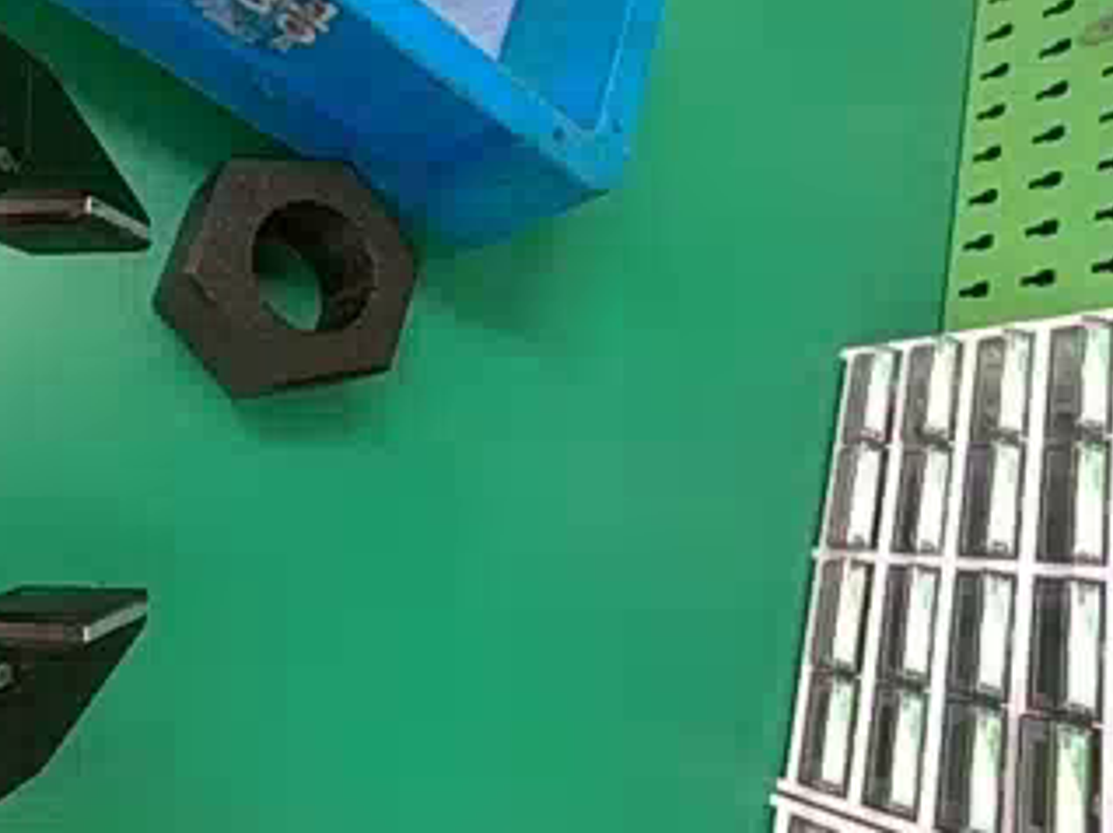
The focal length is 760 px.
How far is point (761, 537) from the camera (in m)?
0.519
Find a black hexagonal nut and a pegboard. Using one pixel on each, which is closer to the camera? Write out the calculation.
Black hexagonal nut: at (302, 204), depth ≈ 29.0 cm
Pegboard: at (1083, 159), depth ≈ 65.2 cm
Comparison: 29.0 < 65.2
Closer to the camera: black hexagonal nut
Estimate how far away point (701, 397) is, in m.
0.493
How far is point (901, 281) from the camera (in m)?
0.661
